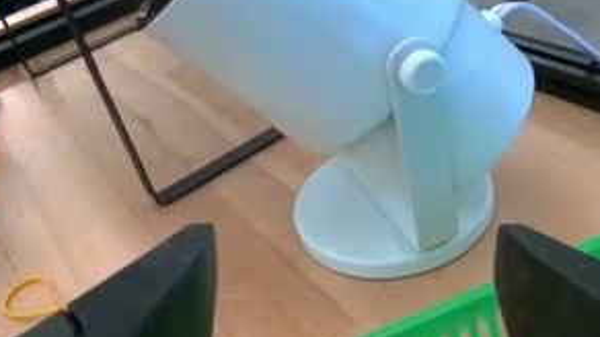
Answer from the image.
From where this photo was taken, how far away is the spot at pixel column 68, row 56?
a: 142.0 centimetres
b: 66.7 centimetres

b

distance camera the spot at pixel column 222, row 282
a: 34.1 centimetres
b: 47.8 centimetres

a

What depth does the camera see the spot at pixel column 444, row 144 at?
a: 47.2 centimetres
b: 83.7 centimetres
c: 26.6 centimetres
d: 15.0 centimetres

c

